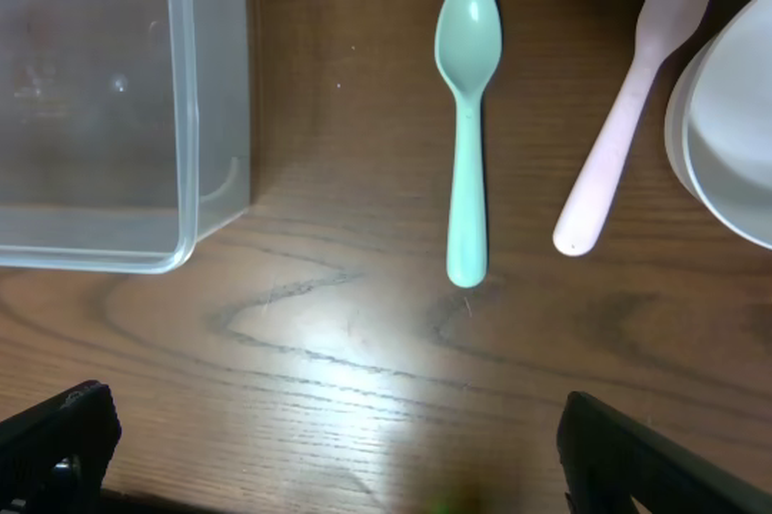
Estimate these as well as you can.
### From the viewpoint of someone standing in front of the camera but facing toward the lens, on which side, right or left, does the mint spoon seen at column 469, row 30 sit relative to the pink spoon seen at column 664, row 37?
Right

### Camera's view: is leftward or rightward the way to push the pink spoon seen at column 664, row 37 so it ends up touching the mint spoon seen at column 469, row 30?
Leftward

